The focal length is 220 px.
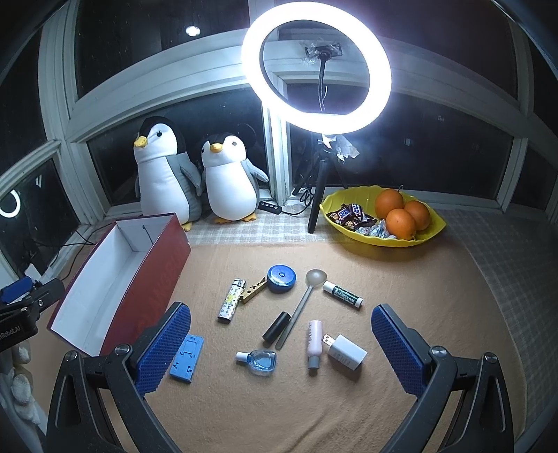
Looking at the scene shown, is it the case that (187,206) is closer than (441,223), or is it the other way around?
(441,223)

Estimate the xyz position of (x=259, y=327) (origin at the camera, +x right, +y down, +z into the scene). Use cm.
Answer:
(-3.2, 13.0, 31.1)

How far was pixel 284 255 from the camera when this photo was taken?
425 millimetres

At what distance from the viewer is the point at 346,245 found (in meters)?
0.434

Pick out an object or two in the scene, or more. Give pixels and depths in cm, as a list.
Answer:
- tripod [319,184]: 43.6 cm

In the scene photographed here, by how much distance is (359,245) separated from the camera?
43.1 cm

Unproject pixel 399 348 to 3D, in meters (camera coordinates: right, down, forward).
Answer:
(0.052, 0.046, 0.075)

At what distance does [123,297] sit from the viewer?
23.2cm

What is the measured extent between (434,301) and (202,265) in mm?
456

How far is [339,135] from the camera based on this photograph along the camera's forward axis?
389mm

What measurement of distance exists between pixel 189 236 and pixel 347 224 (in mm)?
372

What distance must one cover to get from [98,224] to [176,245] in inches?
21.30

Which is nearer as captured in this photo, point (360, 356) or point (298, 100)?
point (360, 356)

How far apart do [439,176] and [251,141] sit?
0.576 meters

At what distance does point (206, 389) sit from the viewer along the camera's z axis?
0.235 metres

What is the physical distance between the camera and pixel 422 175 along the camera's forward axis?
0.526 m

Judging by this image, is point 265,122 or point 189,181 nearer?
point 265,122

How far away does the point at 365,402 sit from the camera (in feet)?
0.678
